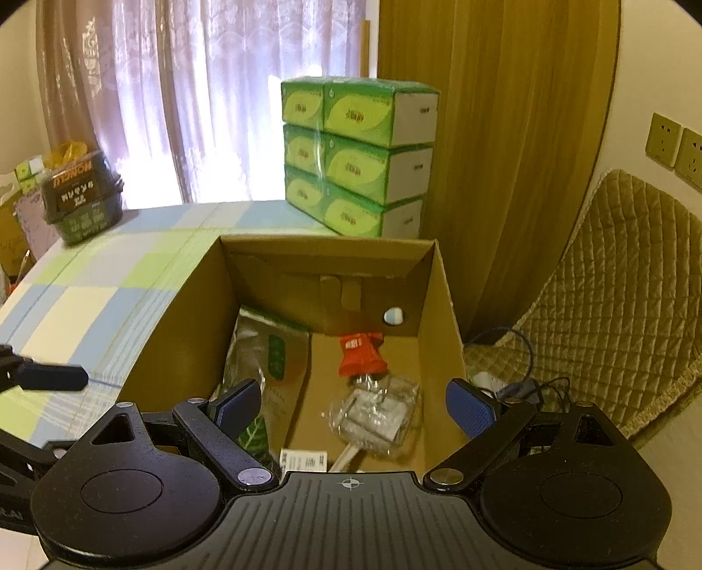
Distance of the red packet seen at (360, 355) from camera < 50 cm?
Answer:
yep
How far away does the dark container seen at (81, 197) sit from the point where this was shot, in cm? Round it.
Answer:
roughly 48 cm
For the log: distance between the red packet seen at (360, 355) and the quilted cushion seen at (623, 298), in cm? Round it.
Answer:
roughly 47 cm
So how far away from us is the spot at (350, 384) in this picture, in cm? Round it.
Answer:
roughly 32 cm
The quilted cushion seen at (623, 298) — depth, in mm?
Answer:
roughly 416 mm
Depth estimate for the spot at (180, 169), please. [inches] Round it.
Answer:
roughly 52 in
